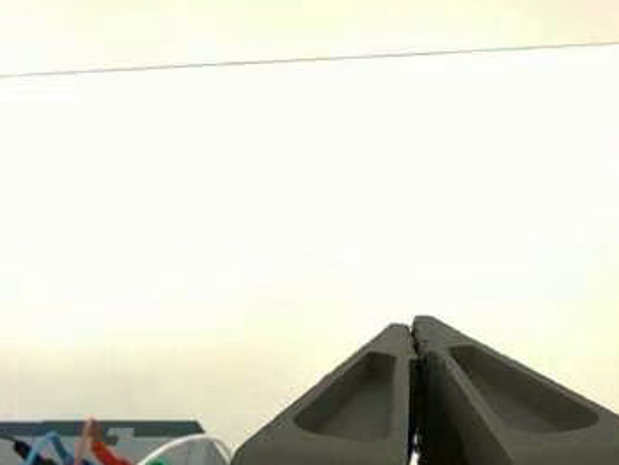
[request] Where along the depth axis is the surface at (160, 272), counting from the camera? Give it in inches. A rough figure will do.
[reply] Estimated at 26 inches.
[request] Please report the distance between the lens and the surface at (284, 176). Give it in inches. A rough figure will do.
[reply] 27 inches from the camera.
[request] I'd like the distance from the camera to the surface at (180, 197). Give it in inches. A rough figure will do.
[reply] The camera is 28 inches from the surface at (180, 197).
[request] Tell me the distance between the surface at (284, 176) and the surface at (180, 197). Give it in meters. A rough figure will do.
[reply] About 0.10 meters.
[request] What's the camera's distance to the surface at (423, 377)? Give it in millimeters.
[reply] Somewhere near 121 millimeters.
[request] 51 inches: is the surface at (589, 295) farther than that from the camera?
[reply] no
